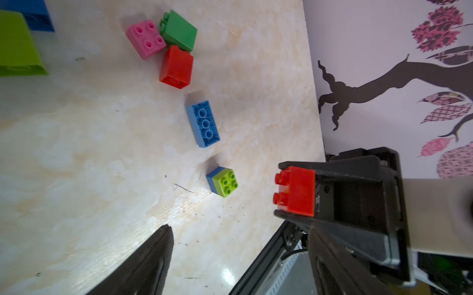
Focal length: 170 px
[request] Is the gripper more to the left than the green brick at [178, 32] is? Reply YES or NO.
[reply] NO.
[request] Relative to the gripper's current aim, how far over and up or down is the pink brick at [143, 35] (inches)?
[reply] Left by 4.6 inches, up by 4.1 inches.
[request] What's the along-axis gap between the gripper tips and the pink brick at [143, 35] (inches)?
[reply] Around 6.9 inches.
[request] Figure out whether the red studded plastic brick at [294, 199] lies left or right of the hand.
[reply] Right.
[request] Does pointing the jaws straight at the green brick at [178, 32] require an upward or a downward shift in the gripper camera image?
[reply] Up.
